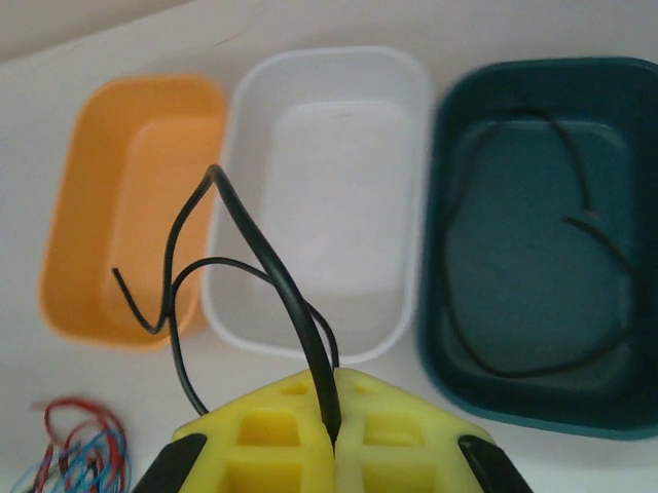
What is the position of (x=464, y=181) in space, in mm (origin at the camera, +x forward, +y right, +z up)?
(340, 116, 55)

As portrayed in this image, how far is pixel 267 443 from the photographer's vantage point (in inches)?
2.90

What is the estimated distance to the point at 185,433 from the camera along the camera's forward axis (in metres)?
0.064

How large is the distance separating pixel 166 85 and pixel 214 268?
0.185 meters

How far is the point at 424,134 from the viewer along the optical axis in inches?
11.63

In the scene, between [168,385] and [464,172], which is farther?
[168,385]

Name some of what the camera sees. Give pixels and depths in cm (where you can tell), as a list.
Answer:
- white bin (411, 205)
- teal bin (617, 93): 28.8 cm
- separate black cable (269, 269)

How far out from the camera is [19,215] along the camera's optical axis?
0.465 metres

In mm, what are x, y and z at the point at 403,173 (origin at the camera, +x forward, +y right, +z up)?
(355, 67, 65)

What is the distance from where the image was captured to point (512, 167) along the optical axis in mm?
332

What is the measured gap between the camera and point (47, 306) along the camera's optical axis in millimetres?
353

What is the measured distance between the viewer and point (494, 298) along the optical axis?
1.043 ft

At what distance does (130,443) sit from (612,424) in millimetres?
388

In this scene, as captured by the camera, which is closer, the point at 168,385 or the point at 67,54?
the point at 168,385

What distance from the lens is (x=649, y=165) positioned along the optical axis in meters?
0.291

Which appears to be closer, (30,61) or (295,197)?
(295,197)

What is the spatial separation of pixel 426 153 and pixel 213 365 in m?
0.261

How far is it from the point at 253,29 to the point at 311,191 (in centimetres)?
20.1
